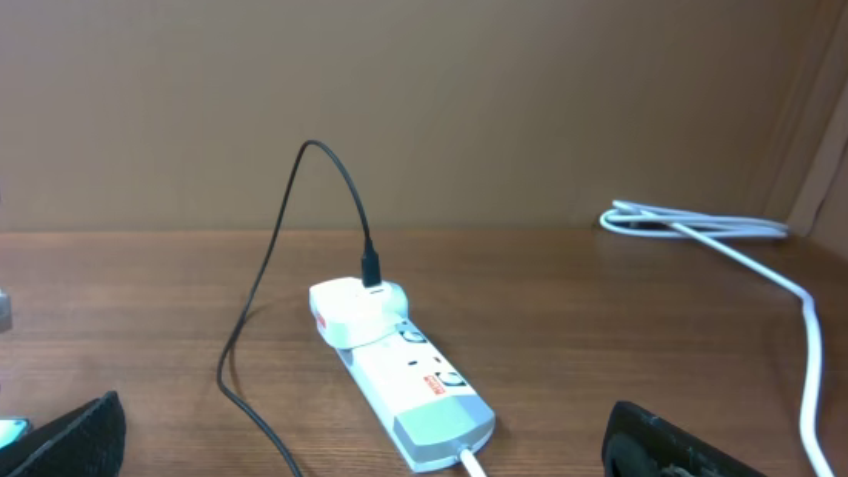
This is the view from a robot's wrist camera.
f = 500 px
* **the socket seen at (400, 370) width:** 6.6 centimetres.
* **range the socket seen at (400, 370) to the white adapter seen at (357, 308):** 5.5 centimetres.
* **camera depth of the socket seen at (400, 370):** 35.7 centimetres.
